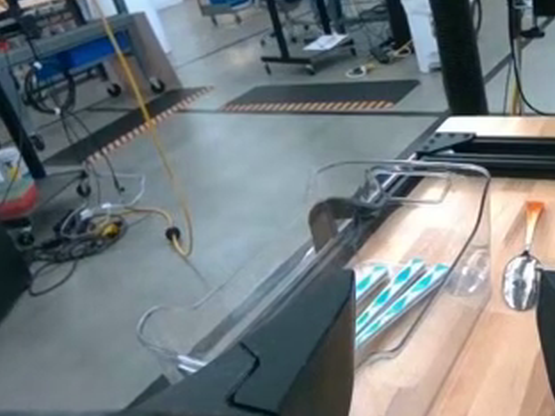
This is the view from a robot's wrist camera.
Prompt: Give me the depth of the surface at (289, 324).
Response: ~8 cm.

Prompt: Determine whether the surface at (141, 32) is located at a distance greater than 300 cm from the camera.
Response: Yes.

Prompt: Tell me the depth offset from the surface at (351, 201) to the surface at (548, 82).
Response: ~257 cm.

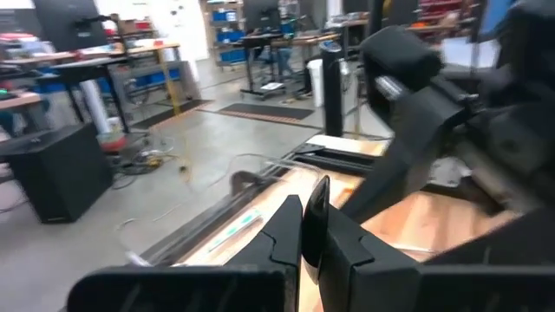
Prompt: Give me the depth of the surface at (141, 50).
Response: ~373 cm.

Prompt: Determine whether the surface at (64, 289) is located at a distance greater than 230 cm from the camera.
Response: No.

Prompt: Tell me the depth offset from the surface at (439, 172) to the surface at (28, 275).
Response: ~107 cm.

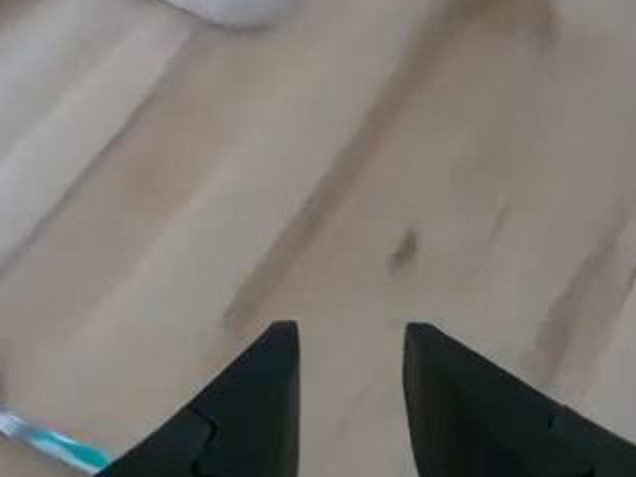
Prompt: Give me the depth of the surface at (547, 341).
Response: ~25 cm.

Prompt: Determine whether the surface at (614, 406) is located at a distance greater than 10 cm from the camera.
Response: Yes.

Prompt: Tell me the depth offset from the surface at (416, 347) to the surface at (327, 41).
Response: ~23 cm.

